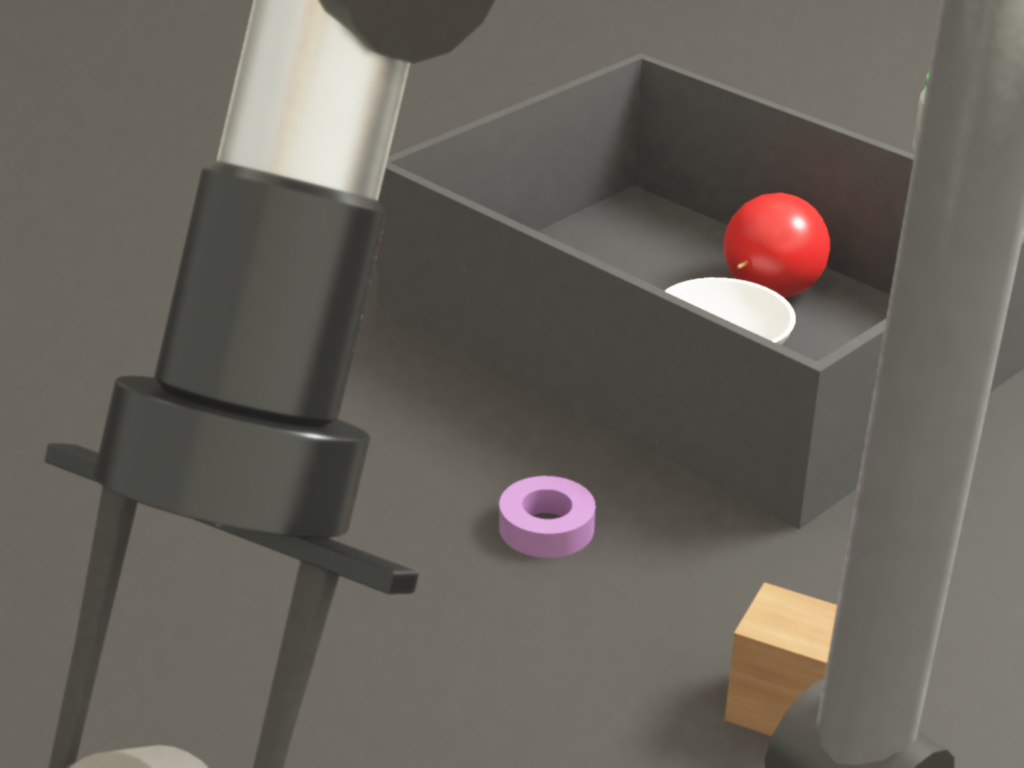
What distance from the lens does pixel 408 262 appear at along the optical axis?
4.353ft

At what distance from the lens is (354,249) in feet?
1.53

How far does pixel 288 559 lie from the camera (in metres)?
1.11

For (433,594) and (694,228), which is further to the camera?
(694,228)

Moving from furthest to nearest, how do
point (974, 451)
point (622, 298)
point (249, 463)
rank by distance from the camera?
point (622, 298) > point (974, 451) > point (249, 463)

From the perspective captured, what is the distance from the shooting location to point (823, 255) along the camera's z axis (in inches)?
53.16

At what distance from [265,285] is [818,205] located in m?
1.01

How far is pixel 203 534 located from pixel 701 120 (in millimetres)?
575

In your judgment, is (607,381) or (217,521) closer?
(217,521)

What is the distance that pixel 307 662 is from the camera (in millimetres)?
465

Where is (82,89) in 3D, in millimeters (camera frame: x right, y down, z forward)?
(-410, -281, 1705)

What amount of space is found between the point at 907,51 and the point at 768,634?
1.02m

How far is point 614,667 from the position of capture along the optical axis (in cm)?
103.1

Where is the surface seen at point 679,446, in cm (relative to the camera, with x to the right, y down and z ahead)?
(11.2, 4.2, 119.4)

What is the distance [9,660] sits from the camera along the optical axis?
102.7 cm

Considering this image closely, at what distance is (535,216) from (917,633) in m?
0.78

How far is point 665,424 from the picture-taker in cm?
119.5

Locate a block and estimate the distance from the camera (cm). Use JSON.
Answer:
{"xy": [777, 656], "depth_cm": 95.6}
